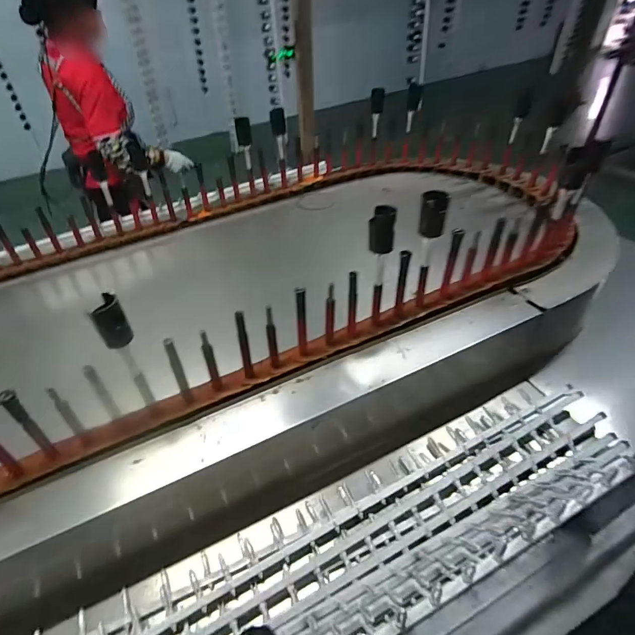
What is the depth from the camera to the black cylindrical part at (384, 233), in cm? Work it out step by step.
Edges: (384, 204), (378, 255)
Physical size parallel to the image plane ≈ 8.1 cm
Size in the image = √((384 − 378)² + (255 − 204)²) = 51 px
Focal length ≈ 410 px
Depth = focal length × physical size ÷ size in the image = 410 × 8.1 ÷ 51 = 65.1 cm
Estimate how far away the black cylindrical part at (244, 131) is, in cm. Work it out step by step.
Edges: (241, 116), (246, 146)
Physical size parallel to the image plane ≈ 8.4 cm
Size in the image = √((246 − 241)² + (146 − 116)²) = 30 px
Depth = focal length × physical size ÷ size in the image = 410 × 8.4 ÷ 30 = 114.8 cm
